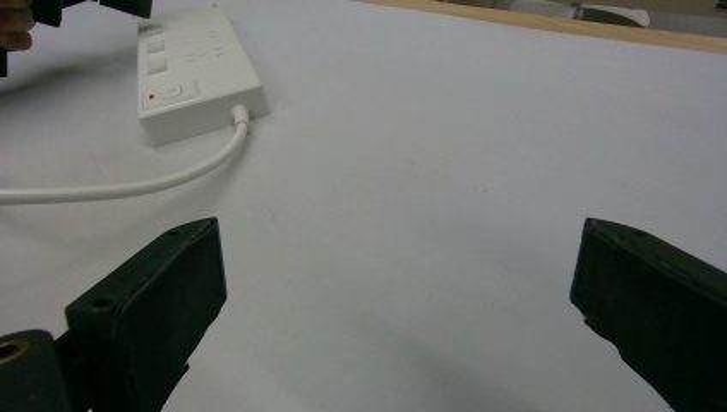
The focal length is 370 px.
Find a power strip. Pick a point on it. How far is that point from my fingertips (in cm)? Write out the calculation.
Where the fingertips would meet: at (392, 227), depth ≈ 11.2 cm
Power strip: at (198, 76), depth ≈ 27.9 cm
Ahead = object depth - fingertip depth = 27.9 - 11.2 = 16.7 cm
Right of the fingertips ≈ -13.3 cm
Down from the fingertips ≈ -10.3 cm
Distance = √(ahead² + right² + down²) = √(16.7² + (-13.3)² + (-10.3)²) = 23.7 cm
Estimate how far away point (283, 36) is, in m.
0.38
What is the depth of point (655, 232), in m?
0.18
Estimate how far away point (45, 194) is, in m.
0.20
